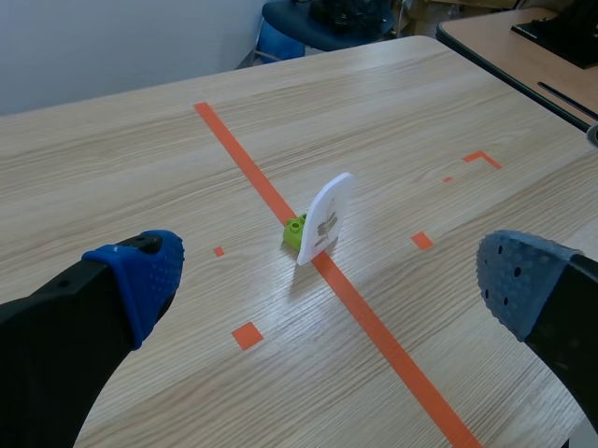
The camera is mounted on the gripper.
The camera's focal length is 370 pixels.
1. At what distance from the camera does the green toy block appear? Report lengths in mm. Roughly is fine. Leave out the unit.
360
